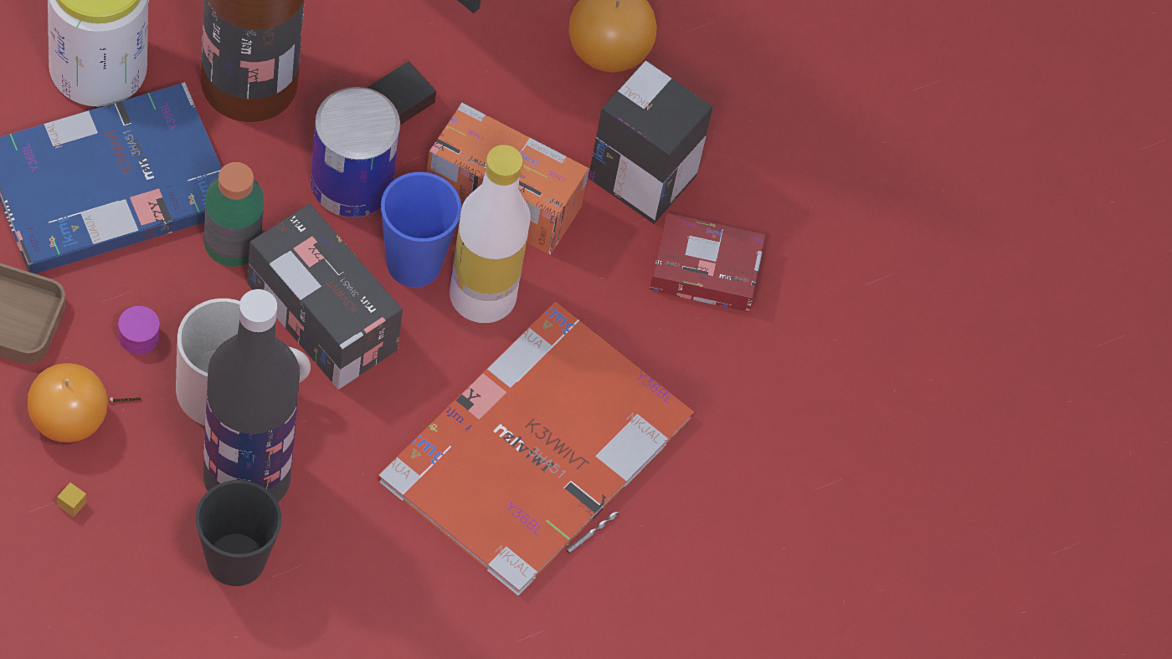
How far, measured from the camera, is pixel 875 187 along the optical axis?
3930 millimetres

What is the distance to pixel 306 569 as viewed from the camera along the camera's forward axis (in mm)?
3690

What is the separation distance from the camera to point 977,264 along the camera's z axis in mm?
3902

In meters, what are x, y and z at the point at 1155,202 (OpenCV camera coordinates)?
(0.521, -0.116, 3.952)

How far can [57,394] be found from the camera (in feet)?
12.067

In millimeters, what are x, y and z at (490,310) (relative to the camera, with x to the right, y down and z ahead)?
(-84, -17, 3804)

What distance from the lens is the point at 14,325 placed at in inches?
148.49

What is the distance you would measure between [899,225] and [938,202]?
0.045m

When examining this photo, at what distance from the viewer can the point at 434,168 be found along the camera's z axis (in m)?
3.842

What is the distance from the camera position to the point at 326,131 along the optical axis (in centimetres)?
377.3

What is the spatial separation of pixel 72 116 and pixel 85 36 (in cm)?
10.4

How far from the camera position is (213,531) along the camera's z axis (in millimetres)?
3672

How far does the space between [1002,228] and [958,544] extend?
326 millimetres

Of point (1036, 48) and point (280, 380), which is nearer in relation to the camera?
point (280, 380)

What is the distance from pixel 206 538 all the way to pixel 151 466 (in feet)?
0.332

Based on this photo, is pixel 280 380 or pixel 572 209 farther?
pixel 572 209
